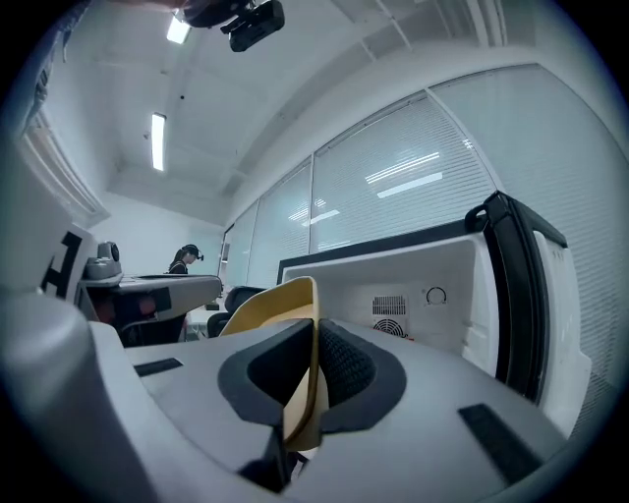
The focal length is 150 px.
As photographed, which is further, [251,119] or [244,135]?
[244,135]

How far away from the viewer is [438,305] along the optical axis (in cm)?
27.2

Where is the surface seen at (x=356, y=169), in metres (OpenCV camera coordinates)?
(0.290, -0.545, 0.925)

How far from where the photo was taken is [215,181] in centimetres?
306.2

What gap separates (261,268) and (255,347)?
62.50 inches

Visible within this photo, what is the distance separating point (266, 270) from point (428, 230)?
1.457 metres

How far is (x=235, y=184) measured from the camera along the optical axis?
3218 millimetres

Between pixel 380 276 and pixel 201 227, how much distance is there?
411.4 centimetres

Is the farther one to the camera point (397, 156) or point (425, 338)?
point (397, 156)

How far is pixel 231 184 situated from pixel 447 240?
4.083 m

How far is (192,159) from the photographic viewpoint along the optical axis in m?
2.336

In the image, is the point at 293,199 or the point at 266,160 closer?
the point at 293,199

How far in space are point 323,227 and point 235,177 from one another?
310.8 cm

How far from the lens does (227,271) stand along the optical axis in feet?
8.221

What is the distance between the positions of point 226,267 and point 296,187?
6.991 ft

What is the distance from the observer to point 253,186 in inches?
96.11

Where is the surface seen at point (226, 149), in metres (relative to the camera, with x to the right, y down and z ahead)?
(-1.648, -1.879, 2.264)

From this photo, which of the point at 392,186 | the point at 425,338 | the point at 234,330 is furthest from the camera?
the point at 392,186

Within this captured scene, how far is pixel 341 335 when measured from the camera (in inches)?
3.12

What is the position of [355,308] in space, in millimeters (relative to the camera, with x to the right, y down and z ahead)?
(124, 179, 417)

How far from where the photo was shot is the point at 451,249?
15.1 centimetres

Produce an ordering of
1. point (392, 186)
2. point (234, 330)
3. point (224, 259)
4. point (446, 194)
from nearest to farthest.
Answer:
point (234, 330), point (446, 194), point (392, 186), point (224, 259)

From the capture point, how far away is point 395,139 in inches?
29.22
